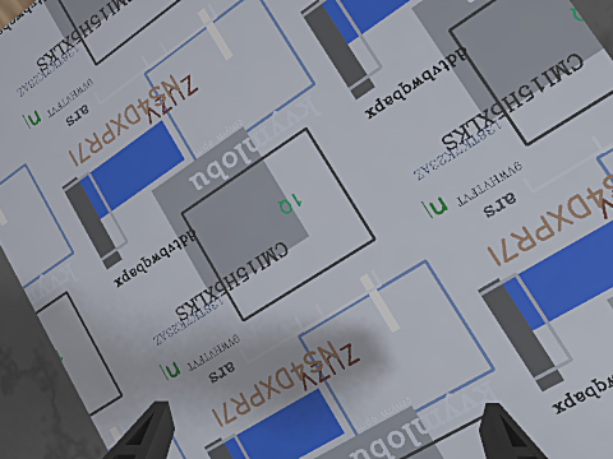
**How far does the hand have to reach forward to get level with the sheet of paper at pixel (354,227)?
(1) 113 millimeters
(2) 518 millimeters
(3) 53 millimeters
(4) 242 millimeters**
3

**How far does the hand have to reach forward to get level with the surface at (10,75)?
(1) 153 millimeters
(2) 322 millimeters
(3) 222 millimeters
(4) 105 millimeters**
4

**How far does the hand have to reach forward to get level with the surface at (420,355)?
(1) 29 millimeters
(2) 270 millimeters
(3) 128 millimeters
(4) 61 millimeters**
1

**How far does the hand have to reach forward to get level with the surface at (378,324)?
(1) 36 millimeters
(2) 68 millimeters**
1

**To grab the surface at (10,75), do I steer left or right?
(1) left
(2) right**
1

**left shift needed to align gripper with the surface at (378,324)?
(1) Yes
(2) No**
2

